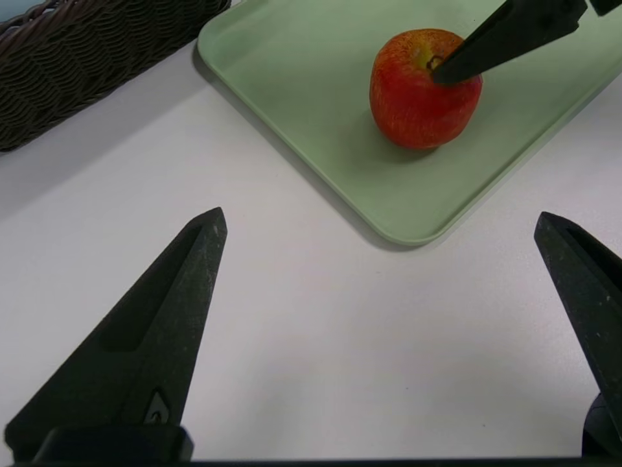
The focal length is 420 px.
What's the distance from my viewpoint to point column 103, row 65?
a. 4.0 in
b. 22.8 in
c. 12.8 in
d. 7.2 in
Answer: c. 12.8 in
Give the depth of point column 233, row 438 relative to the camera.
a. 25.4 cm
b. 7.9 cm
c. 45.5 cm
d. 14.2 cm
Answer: a. 25.4 cm
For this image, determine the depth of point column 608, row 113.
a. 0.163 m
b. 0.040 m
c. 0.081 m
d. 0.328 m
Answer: d. 0.328 m
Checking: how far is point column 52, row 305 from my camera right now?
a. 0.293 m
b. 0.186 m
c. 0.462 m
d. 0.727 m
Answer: a. 0.293 m
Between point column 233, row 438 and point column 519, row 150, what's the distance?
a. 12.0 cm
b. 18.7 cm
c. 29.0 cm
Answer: c. 29.0 cm
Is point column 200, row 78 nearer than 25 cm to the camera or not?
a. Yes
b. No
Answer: b. No
